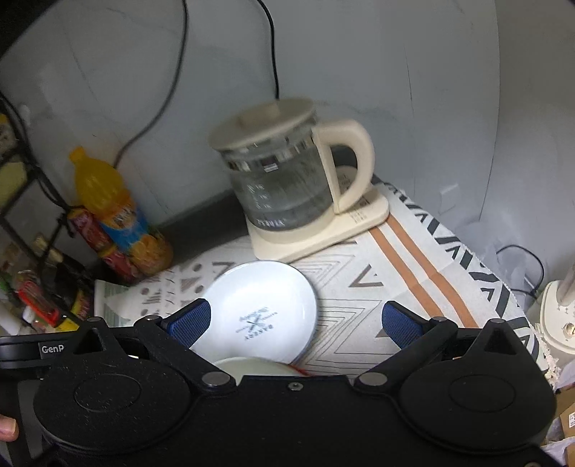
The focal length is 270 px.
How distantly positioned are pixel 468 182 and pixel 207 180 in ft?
2.606

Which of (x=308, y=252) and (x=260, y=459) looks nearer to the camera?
(x=260, y=459)

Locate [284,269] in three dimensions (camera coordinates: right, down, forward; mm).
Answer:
(-15, 43, 361)

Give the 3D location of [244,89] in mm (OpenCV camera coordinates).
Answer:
(-88, -251, 400)

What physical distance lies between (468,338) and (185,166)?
49.1 cm

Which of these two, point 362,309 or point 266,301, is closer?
point 362,309

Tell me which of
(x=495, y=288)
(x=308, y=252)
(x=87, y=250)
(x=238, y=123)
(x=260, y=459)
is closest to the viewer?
(x=260, y=459)

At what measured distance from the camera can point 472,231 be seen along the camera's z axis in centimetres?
82.8

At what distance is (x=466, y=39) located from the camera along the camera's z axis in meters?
0.422

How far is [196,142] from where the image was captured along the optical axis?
43.2 cm

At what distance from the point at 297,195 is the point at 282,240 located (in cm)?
8.0

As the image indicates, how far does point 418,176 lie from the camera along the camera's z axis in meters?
0.658

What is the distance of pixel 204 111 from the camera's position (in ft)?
1.319

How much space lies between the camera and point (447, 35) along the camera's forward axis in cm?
40.9

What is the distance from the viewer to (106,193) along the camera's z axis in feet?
1.131

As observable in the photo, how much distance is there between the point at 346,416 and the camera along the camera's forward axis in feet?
0.149

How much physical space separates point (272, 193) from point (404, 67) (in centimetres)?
41.6

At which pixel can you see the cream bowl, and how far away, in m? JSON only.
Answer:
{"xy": [252, 365], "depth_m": 0.198}

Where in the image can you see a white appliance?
(557,316)
